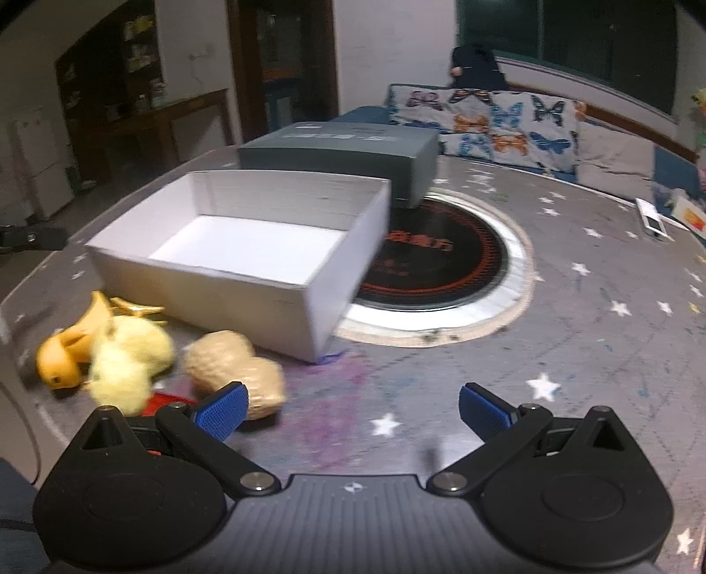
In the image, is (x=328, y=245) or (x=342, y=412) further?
(x=328, y=245)

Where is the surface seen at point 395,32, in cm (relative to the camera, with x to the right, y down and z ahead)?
(28.0, -172.4, 156.5)

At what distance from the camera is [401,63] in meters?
1.70

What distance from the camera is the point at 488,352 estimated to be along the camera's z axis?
0.23 metres

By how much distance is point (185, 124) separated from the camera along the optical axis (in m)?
2.41

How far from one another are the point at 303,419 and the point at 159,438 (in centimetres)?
13.0

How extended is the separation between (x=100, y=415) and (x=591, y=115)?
2513mm

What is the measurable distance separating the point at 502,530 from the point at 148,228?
42.2 cm

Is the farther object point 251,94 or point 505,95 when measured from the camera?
point 251,94

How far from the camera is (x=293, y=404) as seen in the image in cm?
20.6

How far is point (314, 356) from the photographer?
0.23 metres

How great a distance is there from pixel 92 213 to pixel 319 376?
11.464ft

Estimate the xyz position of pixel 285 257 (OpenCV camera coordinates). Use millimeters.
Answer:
(-67, -46, 329)

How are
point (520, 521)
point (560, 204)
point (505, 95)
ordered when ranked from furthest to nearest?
point (505, 95), point (560, 204), point (520, 521)

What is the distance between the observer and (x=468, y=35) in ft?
6.18

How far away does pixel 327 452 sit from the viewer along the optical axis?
0.18 m

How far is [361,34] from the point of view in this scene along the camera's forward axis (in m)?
1.63

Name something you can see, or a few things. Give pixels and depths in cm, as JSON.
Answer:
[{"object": "dark grey closed box", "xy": [344, 150], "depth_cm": 39.2}, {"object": "tan peanut-shaped toy", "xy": [234, 367], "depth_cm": 18.4}, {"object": "round black-and-red hotplate", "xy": [437, 261], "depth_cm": 32.6}, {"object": "empty white open box", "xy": [247, 247], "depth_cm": 34.7}, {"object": "yellow plush duck", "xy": [119, 353], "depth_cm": 18.7}]
